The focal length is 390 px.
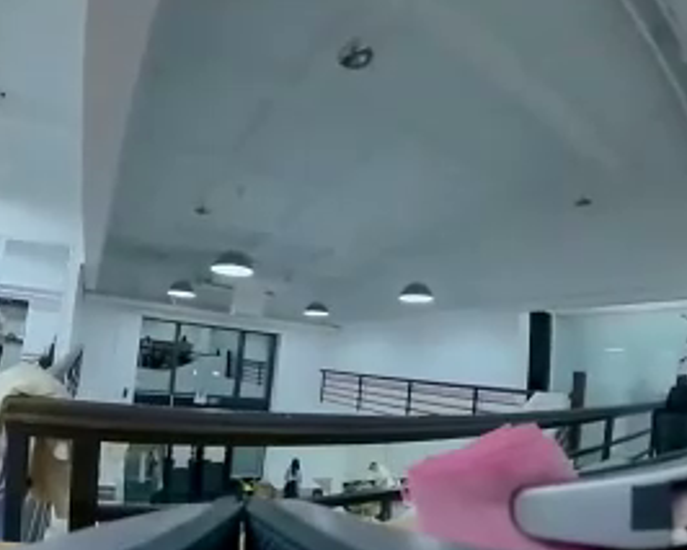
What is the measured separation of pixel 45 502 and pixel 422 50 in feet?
11.229

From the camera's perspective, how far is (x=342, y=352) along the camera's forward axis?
8067mm

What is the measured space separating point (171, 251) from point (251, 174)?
245.4cm

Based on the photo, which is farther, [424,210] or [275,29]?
[424,210]

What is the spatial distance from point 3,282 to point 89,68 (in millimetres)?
4162

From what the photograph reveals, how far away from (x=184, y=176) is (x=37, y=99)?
6.060 feet

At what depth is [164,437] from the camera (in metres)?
0.731

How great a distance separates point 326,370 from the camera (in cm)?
790.7

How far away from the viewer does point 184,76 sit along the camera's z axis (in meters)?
2.875

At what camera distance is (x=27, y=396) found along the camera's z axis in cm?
58.2

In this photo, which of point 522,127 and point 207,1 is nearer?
point 207,1

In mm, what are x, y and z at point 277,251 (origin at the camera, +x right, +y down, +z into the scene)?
(-1028, -378, 6145)

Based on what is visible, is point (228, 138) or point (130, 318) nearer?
point (228, 138)

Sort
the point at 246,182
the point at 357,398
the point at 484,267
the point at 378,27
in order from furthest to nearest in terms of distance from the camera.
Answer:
the point at 357,398 > the point at 484,267 > the point at 246,182 > the point at 378,27

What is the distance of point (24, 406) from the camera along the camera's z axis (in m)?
0.562

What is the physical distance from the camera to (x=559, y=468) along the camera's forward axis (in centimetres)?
18.7

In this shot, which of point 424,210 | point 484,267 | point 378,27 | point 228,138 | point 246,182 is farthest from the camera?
point 484,267

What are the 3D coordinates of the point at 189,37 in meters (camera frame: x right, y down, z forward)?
(-1.040, -1.809, 2.524)

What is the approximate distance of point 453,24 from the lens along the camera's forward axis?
2623 millimetres

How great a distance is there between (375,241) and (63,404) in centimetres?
552.7

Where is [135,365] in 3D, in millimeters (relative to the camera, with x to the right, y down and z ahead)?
(-3345, 1484, 5602)

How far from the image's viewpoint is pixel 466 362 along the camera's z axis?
20.827ft

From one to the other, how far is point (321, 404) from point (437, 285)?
3.229 m
